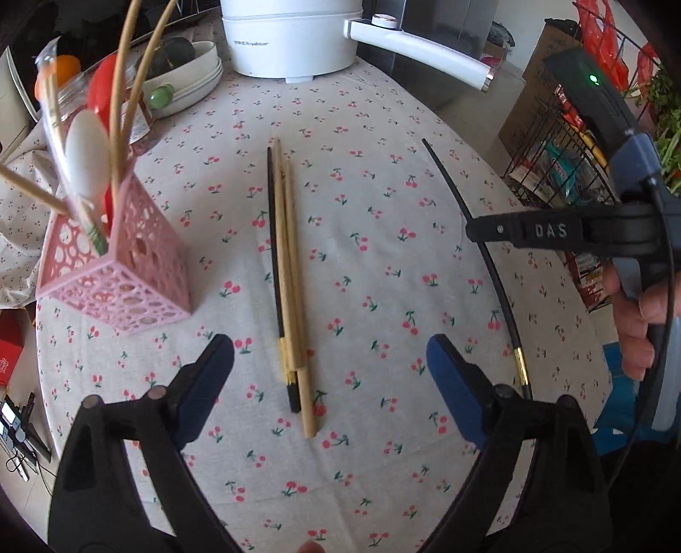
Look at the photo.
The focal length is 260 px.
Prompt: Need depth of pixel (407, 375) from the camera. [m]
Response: The camera is 0.166 m from pixel (407, 375).

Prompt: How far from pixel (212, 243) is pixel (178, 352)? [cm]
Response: roughly 9.5 cm

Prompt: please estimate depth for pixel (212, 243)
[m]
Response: Around 0.205 m.

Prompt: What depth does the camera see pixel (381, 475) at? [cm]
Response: Around 13.3 cm.

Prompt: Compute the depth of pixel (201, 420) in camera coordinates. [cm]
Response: The camera is 7.0 cm from pixel (201, 420).

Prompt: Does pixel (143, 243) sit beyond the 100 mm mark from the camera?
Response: yes

